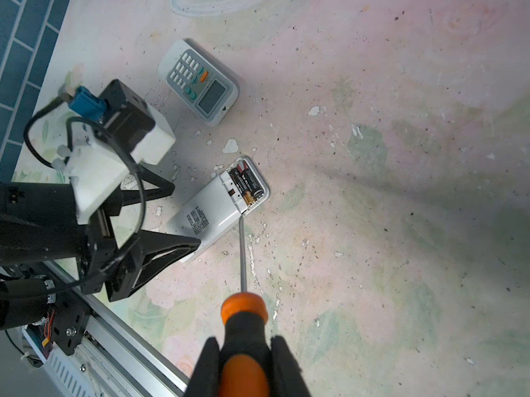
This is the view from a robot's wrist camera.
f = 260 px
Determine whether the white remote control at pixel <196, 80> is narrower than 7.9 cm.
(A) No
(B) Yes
(B) Yes
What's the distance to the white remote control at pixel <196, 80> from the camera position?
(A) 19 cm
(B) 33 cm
(B) 33 cm
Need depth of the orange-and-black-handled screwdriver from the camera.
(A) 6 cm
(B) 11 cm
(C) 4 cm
(A) 6 cm
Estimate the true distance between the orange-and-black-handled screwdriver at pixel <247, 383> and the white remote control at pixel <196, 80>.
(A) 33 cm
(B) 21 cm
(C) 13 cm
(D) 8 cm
(A) 33 cm
